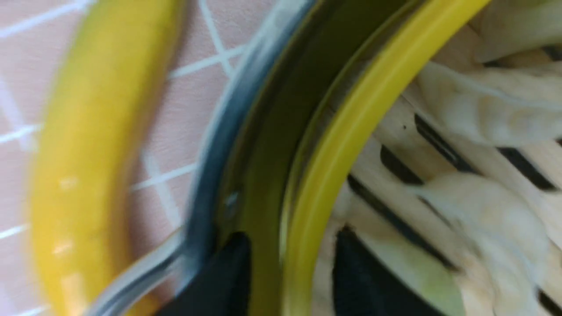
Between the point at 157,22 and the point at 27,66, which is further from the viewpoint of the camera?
the point at 27,66

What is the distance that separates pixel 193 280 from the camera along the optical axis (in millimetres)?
87

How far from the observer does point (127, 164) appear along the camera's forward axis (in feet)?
0.48

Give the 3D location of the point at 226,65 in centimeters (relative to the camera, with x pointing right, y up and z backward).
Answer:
(-2.2, 3.7, -15.2)

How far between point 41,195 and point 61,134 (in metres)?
0.02

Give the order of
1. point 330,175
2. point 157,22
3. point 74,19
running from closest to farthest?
point 330,175, point 157,22, point 74,19

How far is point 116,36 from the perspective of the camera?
0.425 ft

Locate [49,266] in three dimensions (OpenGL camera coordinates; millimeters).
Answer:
(-83, -37, -141)

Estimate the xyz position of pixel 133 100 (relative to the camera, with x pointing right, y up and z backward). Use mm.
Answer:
(-51, 21, -136)

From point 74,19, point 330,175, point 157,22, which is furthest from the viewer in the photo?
point 74,19

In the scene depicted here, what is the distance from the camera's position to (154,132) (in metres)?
0.16

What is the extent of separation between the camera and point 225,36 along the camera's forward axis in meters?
0.15

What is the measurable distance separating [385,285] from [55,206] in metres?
0.11

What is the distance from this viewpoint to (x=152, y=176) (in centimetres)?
16.0

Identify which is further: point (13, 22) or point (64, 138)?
point (13, 22)

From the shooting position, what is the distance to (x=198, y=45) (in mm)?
151

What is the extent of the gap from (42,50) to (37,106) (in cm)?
2.3

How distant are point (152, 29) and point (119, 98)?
0.03 meters

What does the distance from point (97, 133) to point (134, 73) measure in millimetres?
24

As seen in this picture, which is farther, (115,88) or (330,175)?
(115,88)

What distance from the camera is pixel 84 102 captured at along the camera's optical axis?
5.19 inches

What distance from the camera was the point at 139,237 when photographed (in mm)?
163
